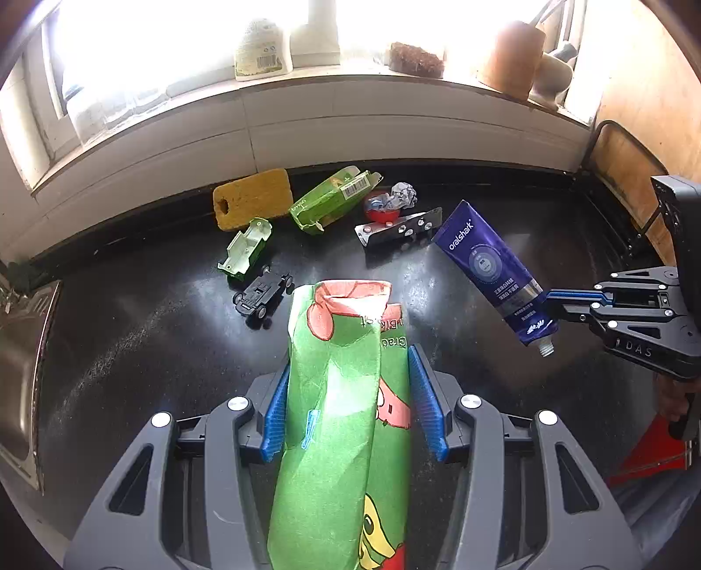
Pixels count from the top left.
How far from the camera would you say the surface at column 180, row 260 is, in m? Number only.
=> 0.303
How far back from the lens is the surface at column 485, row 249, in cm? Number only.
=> 19.8
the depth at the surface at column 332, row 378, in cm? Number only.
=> 7.9
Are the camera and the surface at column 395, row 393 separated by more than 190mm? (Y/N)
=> N
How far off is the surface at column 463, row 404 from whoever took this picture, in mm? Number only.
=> 72
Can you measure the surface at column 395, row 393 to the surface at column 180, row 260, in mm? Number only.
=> 329
